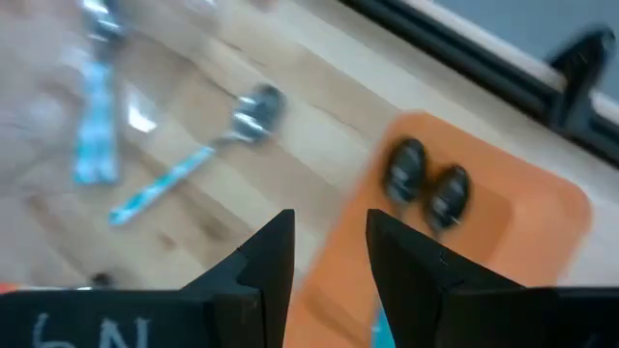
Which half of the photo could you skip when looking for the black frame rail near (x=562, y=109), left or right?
Left.
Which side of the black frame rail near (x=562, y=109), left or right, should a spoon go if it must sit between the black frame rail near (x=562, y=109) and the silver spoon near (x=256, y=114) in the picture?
Left.
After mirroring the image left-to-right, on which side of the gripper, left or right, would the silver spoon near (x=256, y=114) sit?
Right.
